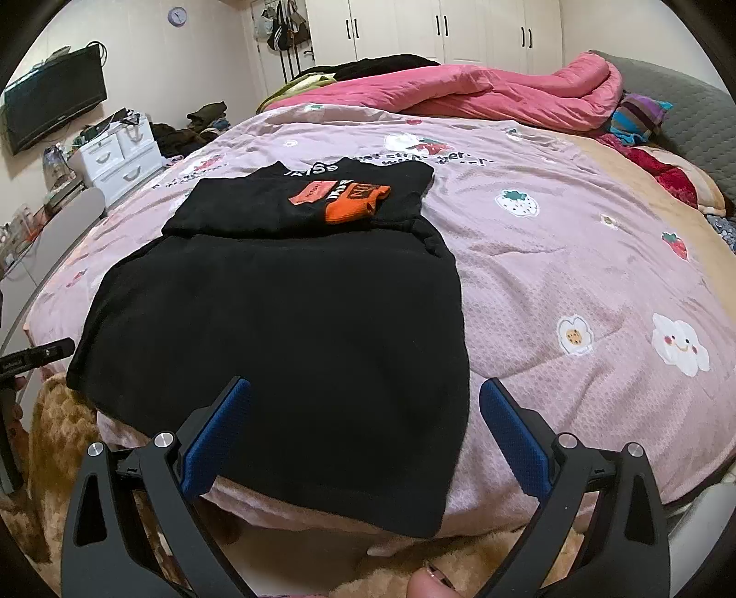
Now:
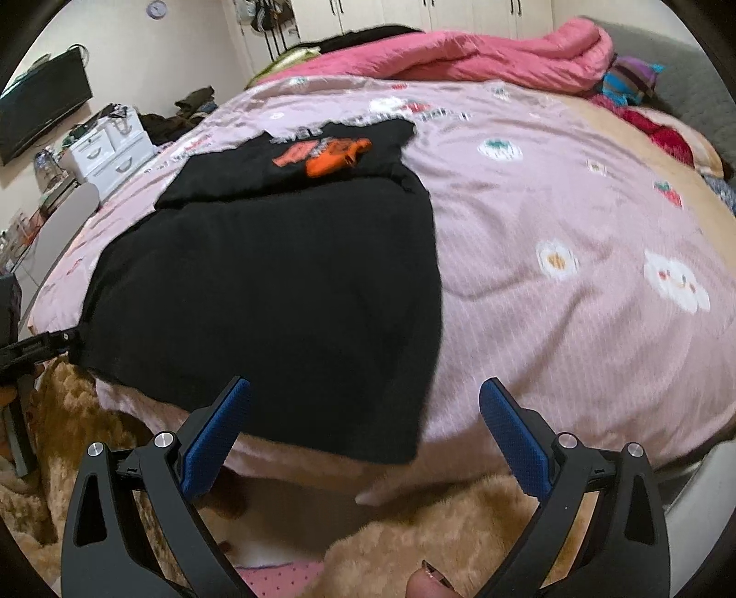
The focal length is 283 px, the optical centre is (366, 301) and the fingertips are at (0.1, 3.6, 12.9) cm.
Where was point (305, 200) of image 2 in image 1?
[325, 252]
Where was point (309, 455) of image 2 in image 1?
[328, 517]
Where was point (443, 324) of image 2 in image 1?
[468, 405]
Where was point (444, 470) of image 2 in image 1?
[456, 529]
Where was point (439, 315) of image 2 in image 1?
[466, 401]
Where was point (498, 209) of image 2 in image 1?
[520, 279]
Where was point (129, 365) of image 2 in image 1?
[133, 407]
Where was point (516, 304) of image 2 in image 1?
[536, 385]
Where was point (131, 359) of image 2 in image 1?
[135, 401]
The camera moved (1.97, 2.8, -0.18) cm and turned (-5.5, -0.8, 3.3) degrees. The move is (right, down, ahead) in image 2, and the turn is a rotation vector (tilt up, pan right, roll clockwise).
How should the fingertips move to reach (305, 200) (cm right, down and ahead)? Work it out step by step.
In image 1: (325, 252)
Lens distortion: too large to triangulate
Depth by eye: about 22.1 cm
Right of the camera: about -5.0 cm
Down from the camera: about -8.5 cm
From the fingertips = (right, down, depth) - fingertips = (-5.0, -8.5, 22.1) - (0.1, 3.6, 12.9) = (-5.1, -12.1, 9.2) cm
Is that point where the fingertips would close? no
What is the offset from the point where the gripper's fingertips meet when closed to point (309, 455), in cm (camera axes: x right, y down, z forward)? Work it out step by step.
In image 1: (328, 517)
Lens distortion: noticeable, but triangulation still works here
With the camera's turn undone = (328, 517) rotated by (5.5, 0.8, -3.3) degrees = (345, 478)
Shift in x = 345 - 309 = 36 px
Pixels from centre = 345 - 366 = -21 px
Depth = (focal length * move right - pixels from centre * move ahead) / shift = (283 * 1.97 - (-21) * (-0.18)) / 36 = (557.51 - 3.78) / 36 = 553.73 / 36 = 15.4 cm
Right of the camera: about -3.5 cm
Down from the camera: about 9.5 cm
From the fingertips = (right, down, depth) - fingertips = (-3.5, 9.5, 15.4) - (0.1, 3.6, 12.9) = (-3.6, 5.9, 2.5) cm
Is that point where the fingertips would close? no
